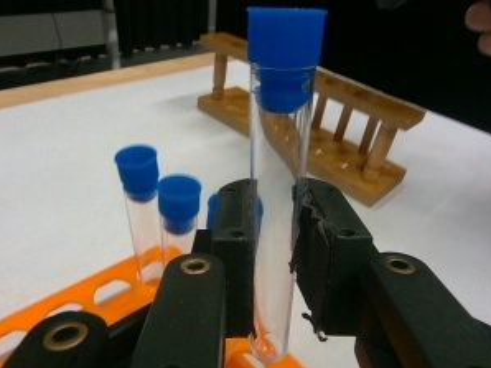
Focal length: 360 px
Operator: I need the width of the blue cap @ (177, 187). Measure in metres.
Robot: 0.014
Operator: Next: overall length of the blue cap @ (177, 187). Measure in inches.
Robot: 0.9
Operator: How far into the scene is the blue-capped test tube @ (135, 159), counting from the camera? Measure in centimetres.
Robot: 14.0
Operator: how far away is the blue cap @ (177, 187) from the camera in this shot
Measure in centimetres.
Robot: 13.2
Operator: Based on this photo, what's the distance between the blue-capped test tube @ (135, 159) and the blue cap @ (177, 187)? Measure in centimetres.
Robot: 2.2
